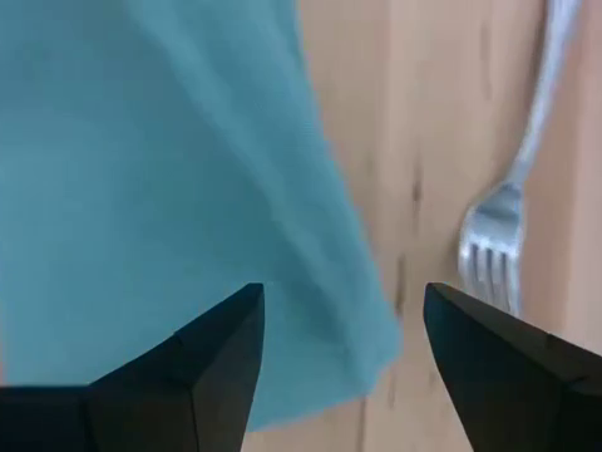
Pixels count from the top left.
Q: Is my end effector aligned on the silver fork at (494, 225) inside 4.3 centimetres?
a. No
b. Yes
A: a.
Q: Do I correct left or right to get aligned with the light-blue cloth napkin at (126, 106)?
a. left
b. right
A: a.
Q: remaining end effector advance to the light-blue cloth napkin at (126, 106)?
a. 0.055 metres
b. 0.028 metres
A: a.
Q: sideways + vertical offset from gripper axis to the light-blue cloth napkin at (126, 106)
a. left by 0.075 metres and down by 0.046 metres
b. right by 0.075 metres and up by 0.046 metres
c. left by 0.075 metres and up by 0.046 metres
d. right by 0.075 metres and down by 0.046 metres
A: c.
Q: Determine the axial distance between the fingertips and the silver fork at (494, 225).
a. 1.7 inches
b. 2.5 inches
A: b.
